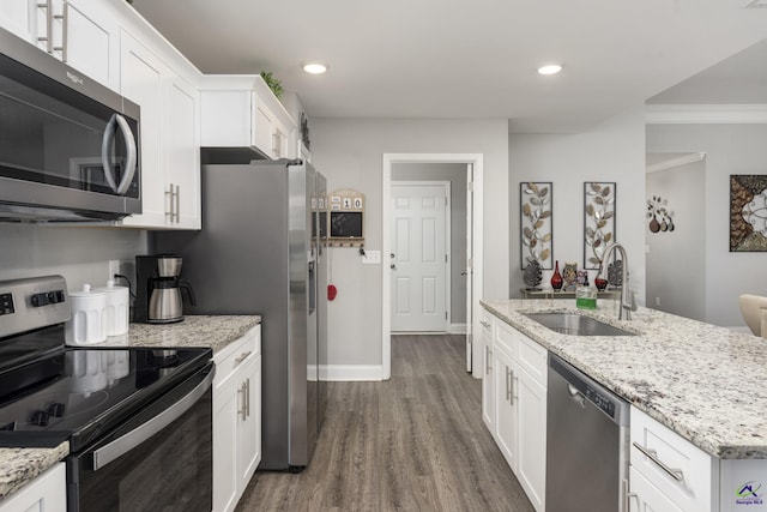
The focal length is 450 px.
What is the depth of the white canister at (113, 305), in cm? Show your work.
Edge pixels: (110, 279), (123, 335)
Actual size ~ 23.4 cm
Apparent size = sqrt((123 - 110)**2 + (335 - 279)**2) = 57 px
Depth = focal length * actual size / apparent size = 450 * 23.4 / 57 = 184.7 cm
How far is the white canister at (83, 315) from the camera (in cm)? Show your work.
Edge pixels: (86, 284), (86, 346)
Actual size ~ 23.4 cm
Apparent size = 346 - 284 = 62 px
Depth = focal length * actual size / apparent size = 450 * 23.4 / 62 = 169.8 cm
